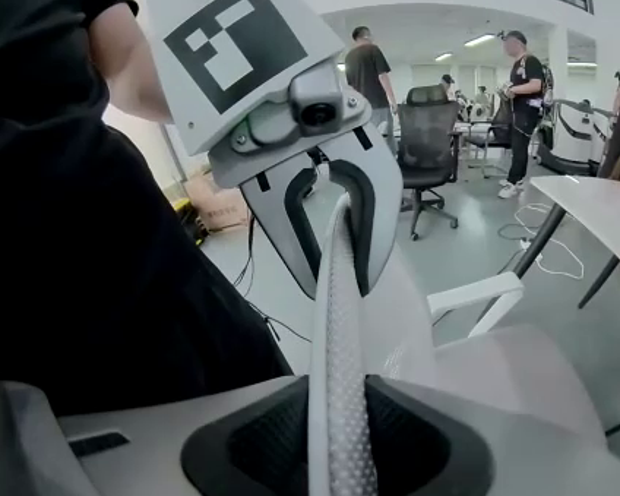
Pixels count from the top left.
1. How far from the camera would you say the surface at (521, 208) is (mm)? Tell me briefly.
The surface at (521, 208) has a depth from the camera of 1558 millimetres.
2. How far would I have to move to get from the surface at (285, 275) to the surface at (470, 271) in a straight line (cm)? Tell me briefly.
The distance separating the surface at (285, 275) and the surface at (470, 271) is roughly 133.0 centimetres.
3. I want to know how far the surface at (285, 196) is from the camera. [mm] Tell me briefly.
The estimated depth of the surface at (285, 196) from the camera is 139 millimetres.
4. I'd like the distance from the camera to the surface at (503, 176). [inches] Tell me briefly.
The surface at (503, 176) is at a depth of 86.6 inches.
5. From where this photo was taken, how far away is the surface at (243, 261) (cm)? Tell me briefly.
Relative to the camera, the surface at (243, 261) sits at a depth of 207.5 centimetres.
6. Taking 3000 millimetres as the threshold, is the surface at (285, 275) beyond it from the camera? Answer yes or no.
no
